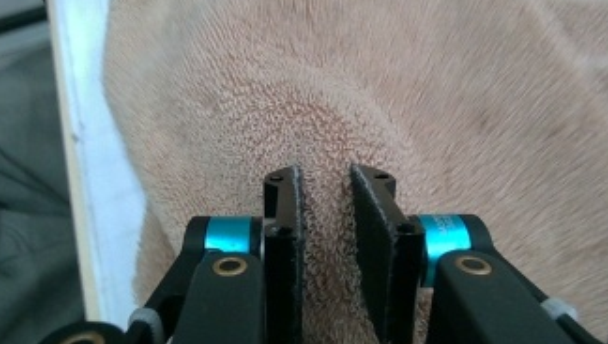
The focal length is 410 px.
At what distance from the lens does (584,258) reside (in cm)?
12.4

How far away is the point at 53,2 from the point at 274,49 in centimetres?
18.6

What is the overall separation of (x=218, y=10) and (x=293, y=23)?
1.19 inches

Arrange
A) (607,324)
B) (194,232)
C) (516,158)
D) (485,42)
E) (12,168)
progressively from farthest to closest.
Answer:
(12,168), (485,42), (516,158), (607,324), (194,232)

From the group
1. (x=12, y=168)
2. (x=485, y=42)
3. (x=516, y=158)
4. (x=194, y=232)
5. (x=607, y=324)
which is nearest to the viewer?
(x=194, y=232)

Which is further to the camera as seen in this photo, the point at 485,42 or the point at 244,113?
the point at 485,42

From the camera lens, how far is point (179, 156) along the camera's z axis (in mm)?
131

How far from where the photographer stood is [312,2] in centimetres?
17.0

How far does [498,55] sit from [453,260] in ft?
0.447

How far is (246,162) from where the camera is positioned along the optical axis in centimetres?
12.5

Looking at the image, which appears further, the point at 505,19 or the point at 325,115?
the point at 505,19

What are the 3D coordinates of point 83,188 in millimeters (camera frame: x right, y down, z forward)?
(-98, 8, 176)

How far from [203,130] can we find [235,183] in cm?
2.5

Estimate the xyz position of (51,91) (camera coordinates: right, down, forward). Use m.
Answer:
(-0.196, -0.063, 0.307)

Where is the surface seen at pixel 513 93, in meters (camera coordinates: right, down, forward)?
(0.083, -0.031, 0.168)

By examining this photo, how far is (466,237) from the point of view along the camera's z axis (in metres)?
0.080

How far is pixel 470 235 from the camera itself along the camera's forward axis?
0.262ft

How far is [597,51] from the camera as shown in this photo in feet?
0.596

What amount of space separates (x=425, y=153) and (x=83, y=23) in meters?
0.213

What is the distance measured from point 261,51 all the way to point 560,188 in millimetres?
114

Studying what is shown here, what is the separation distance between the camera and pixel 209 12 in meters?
0.163

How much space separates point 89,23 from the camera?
0.238m

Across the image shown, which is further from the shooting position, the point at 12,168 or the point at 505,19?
the point at 12,168
